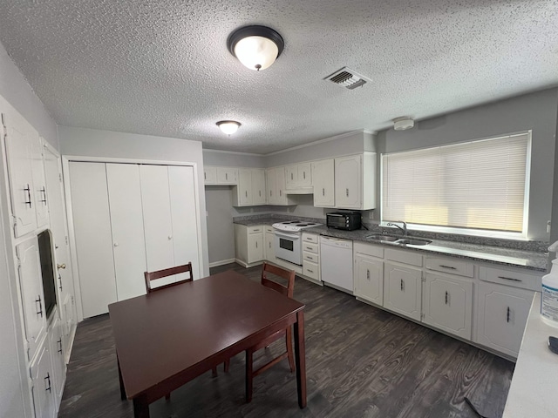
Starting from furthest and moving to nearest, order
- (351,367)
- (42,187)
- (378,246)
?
(378,246)
(351,367)
(42,187)

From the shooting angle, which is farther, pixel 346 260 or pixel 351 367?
pixel 346 260

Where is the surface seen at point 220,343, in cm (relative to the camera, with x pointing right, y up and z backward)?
(-32, -72, -122)

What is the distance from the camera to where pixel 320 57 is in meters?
1.46

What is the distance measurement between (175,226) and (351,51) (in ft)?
10.5

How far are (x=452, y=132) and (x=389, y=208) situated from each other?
1.24m

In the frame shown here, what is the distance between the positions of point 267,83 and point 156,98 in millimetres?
1030

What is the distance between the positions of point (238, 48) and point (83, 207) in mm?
2896

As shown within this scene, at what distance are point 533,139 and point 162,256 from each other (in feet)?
15.1

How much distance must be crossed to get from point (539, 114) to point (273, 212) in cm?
444

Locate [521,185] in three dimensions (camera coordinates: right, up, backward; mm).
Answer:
(2470, 235, -2307)

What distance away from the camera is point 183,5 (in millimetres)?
1021

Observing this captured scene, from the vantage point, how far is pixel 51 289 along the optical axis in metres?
1.70

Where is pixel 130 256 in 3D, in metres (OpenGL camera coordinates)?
(-2.08, -0.66, -3.17)

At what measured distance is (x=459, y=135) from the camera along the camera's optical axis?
104 inches

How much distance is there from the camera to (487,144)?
8.21ft

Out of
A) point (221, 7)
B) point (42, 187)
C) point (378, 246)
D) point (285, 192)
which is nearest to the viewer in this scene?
point (221, 7)

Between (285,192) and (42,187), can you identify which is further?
(285,192)

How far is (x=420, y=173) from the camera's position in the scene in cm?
308

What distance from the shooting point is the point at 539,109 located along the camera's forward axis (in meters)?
2.13

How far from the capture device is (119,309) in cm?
159

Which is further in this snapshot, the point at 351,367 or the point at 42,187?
the point at 351,367

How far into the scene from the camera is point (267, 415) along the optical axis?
5.17 feet
